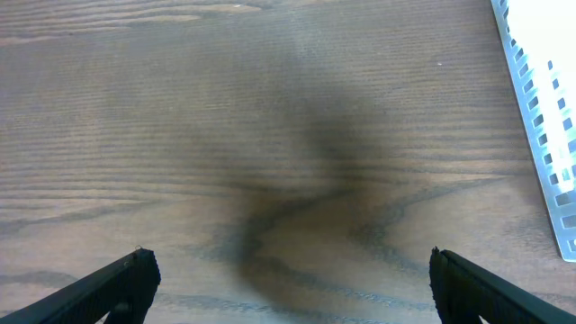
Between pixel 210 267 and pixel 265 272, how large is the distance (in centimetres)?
4.0

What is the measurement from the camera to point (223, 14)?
0.931ft

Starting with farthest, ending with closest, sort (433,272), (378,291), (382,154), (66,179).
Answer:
1. (66,179)
2. (382,154)
3. (378,291)
4. (433,272)

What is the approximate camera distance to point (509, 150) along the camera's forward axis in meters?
0.208

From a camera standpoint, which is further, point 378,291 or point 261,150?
point 261,150

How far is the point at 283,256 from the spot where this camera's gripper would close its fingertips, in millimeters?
113

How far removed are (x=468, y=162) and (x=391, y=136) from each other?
0.056 metres

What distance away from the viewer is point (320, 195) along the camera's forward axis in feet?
0.702

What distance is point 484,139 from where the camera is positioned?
0.697ft

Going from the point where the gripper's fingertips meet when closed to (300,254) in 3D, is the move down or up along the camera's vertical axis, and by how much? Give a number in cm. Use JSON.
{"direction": "down", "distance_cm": 3.0}

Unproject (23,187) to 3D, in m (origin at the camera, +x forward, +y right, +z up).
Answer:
(0.249, -0.230, -0.022)

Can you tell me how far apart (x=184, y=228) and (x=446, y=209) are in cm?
18.8

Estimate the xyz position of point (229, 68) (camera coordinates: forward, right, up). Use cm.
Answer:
(26.1, -5.4, 8.4)

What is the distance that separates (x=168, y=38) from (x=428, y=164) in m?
0.261

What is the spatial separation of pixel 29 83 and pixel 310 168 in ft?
0.968

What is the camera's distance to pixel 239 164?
0.230 m

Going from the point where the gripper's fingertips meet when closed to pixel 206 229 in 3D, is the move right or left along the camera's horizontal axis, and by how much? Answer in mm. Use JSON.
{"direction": "left", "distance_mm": 61}

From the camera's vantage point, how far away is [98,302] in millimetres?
69

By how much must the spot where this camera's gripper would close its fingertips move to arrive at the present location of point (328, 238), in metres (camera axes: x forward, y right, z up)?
(0.108, 0.028, -0.019)

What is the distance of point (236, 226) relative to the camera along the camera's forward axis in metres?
0.214

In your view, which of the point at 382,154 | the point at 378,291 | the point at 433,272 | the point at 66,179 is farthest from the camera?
the point at 66,179

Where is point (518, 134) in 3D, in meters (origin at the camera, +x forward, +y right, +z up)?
(0.211, 0.166, 0.020)

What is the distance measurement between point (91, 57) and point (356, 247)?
1.007ft

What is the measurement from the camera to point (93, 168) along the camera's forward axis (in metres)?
0.246

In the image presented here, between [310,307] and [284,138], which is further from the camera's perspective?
[284,138]

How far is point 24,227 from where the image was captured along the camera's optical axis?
0.776ft

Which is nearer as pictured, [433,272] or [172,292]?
[433,272]
